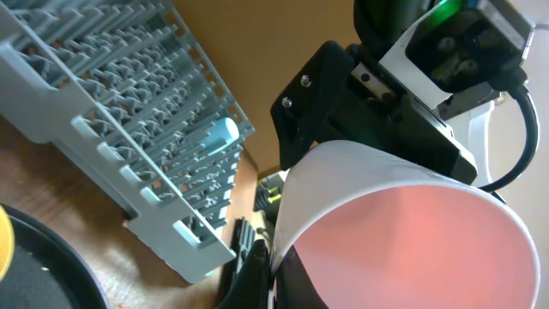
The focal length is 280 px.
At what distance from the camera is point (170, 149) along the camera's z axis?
0.558 m

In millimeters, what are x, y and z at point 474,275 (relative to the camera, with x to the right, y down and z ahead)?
(83, 50, 115)

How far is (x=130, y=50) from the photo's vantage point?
0.563m

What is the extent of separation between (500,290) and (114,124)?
376mm

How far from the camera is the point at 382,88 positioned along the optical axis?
0.185 meters

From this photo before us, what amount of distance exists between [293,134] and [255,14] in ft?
2.180

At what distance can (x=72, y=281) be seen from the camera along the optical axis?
0.301 metres

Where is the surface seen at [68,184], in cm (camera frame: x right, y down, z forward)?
(-26.6, 3.8, 35.5)

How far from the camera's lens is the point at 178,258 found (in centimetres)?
43.9

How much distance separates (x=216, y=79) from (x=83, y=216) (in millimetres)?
526

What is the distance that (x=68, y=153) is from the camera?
0.362m

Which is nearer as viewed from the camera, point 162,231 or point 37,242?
point 37,242

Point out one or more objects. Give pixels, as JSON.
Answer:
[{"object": "thin wall", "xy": [287, 214]}]

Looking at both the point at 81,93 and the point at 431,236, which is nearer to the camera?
the point at 431,236

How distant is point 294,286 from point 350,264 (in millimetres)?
87

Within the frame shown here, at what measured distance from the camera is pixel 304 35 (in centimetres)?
76.1

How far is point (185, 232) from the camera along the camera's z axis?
16.74 inches

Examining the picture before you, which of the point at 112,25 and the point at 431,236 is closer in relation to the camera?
the point at 431,236
